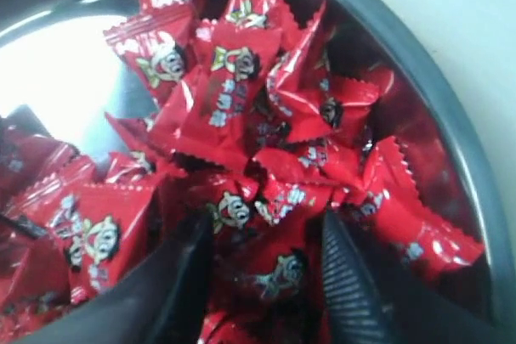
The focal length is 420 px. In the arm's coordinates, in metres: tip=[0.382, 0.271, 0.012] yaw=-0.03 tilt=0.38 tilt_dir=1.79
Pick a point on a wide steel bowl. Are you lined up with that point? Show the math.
Wide steel bowl: pixel (59, 69)
Spot straight below the gripper: (269, 235)
Offset right in the picture ≈ -0.081 m
Offset up in the picture ≈ 0.053 m
Picture right, in the arm's axes = (cos(yaw), sin(yaw)) = (cos(-0.03), sin(-0.03)) = (1.000, -0.030)
Picture up, in the arm's axes = (-sin(yaw), cos(yaw)) = (0.030, 1.000)
Move = offset right * picture right + offset up * picture up = -0.081 * (1.000, -0.030) + 0.053 * (0.030, 1.000) = (-0.079, 0.055) m
Target = tip + move = (0.382, 0.271) + (-0.079, 0.055) = (0.303, 0.326) m
Length of the move = sqrt((-0.079)^2 + 0.055^2) = 0.096 m
Lined up (within 0.02 m)? 0.096 >= 0.02, so no
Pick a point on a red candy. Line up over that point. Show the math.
Red candy: pixel (151, 41)
Spot straight below the gripper: (269, 235)
Offset right in the picture ≈ -0.039 m
Offset up in the picture ≈ 0.059 m
Picture right, in the arm's axes = (cos(yaw), sin(yaw)) = (cos(-0.03), sin(-0.03)) = (1.000, -0.030)
Picture up, in the arm's axes = (-sin(yaw), cos(yaw)) = (0.030, 1.000)
Move = offset right * picture right + offset up * picture up = -0.039 * (1.000, -0.030) + 0.059 * (0.030, 1.000) = (-0.037, 0.060) m
Target = tip + move = (0.382, 0.271) + (-0.037, 0.060) = (0.345, 0.331) m
Length of the move = sqrt((-0.037)^2 + 0.060^2) = 0.070 m
Already lined up (within 0.02 m)? 0.070 >= 0.02, so no
